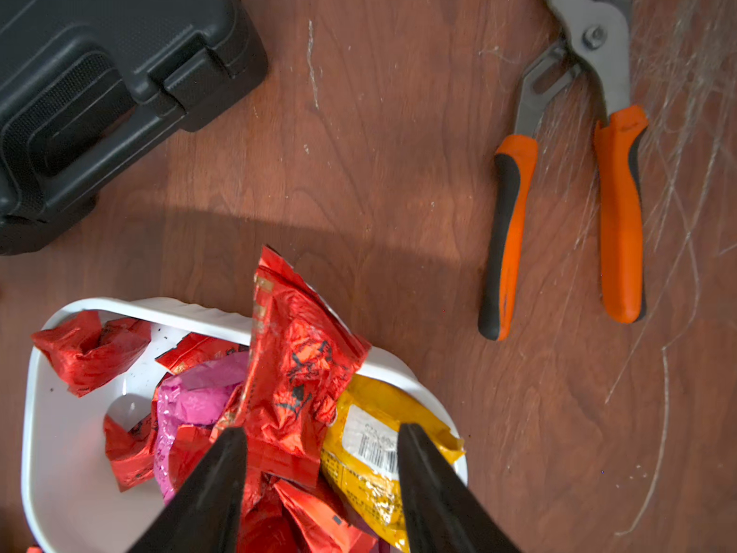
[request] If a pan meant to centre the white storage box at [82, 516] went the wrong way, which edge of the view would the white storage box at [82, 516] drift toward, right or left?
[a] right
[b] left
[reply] [b] left
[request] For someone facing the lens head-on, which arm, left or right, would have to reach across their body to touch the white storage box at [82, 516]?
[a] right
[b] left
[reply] [b] left
